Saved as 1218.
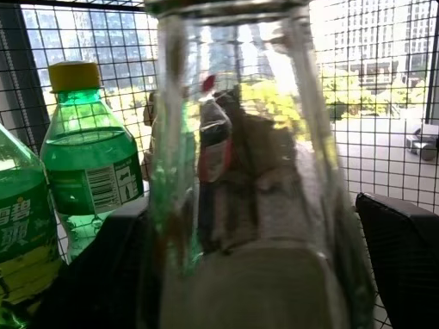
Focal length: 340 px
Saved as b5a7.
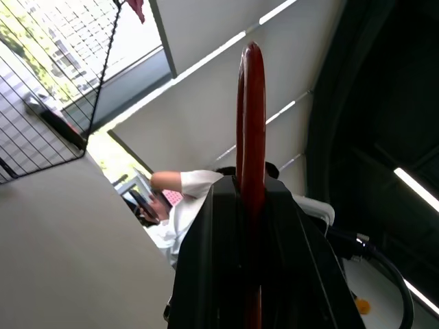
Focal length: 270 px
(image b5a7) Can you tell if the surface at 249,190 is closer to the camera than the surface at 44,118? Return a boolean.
true
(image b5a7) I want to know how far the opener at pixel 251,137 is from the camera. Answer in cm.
7.6
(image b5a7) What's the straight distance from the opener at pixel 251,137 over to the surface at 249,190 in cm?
1.5
